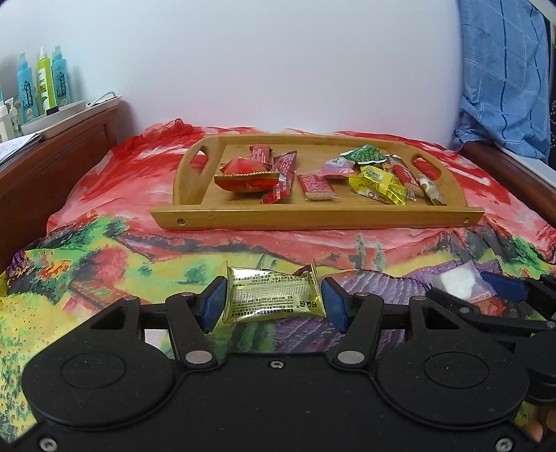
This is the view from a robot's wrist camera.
How much distance lies between the wooden tray @ 313,217 and the colourful landscape-print cloth @ 104,278, point to point? Answer in cm.
21

Less than 30 centimetres from the camera: is that where the gold foil snack packet @ 275,294 is? Write 1 for yes and 0 for no.
1

What distance separates the wooden tray @ 313,217 from the camera? Answer in cm.
24

